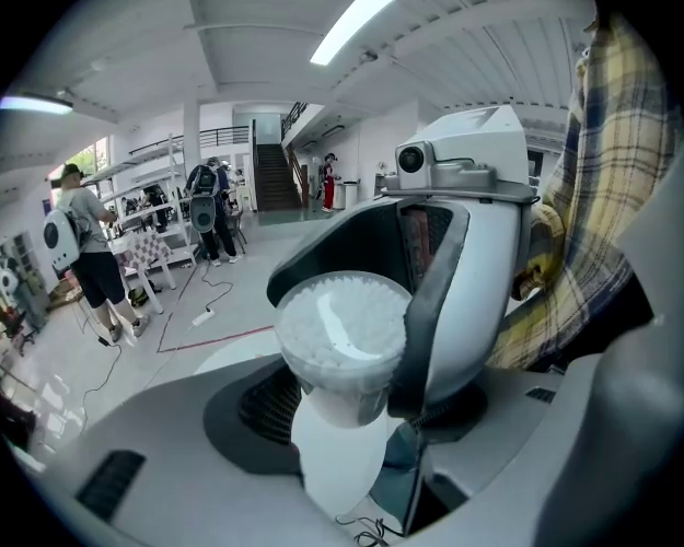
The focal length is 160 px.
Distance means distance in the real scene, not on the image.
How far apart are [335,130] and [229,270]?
14.361 feet

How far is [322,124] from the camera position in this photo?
3.663 metres

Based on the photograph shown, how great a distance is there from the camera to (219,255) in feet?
7.232

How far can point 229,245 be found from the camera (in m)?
2.117

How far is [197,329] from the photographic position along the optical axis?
3.798 feet

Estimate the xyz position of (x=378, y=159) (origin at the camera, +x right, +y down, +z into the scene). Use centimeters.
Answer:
(80.4, -256.7, 321.3)

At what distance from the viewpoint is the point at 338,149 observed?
4.307 metres

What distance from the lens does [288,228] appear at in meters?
3.154

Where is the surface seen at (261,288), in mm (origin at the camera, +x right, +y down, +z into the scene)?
(-902, 166, 1737)

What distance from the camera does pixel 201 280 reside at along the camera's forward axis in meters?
1.785

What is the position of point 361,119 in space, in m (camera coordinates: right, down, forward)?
(0.481, -3.850, 3.211)

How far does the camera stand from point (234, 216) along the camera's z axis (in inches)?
86.22

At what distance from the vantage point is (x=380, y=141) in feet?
9.867
